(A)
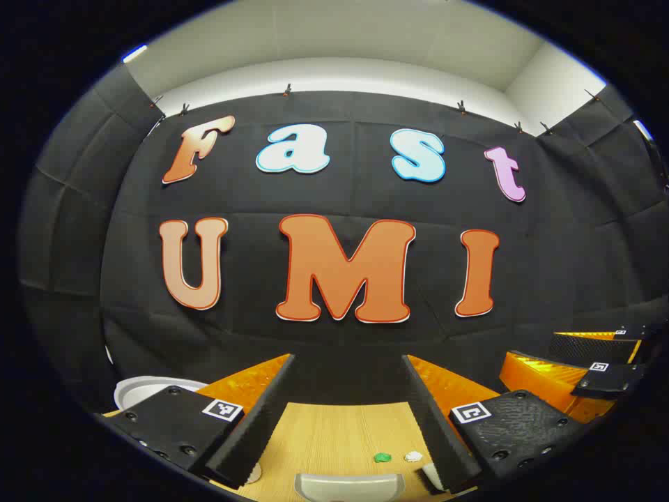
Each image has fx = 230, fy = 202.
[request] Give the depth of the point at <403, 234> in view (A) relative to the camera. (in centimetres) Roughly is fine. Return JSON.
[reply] {"value_cm": 51}
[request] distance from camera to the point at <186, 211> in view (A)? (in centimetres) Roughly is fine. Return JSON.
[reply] {"value_cm": 53}
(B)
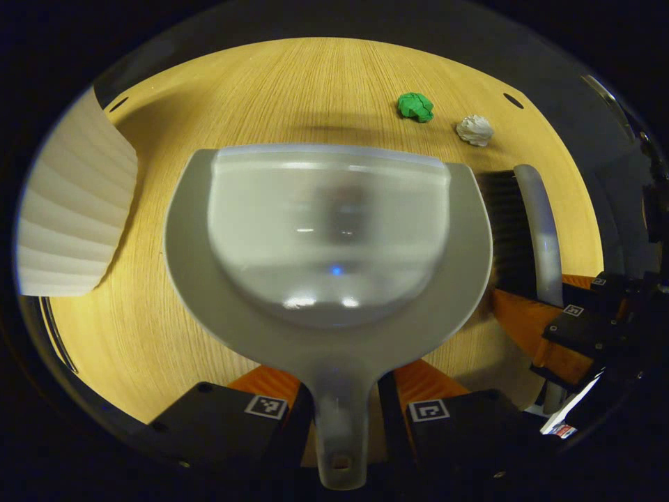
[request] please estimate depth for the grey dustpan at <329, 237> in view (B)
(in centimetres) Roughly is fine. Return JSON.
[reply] {"value_cm": 16}
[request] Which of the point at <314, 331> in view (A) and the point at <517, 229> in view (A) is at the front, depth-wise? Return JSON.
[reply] {"value": "point at <314, 331> in view (A)"}
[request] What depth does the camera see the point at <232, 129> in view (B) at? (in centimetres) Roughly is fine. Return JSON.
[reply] {"value_cm": 18}
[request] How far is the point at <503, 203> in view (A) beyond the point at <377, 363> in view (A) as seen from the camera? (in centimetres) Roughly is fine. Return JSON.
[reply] {"value_cm": 10}
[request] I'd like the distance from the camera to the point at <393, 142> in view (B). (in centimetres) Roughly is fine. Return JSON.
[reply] {"value_cm": 20}
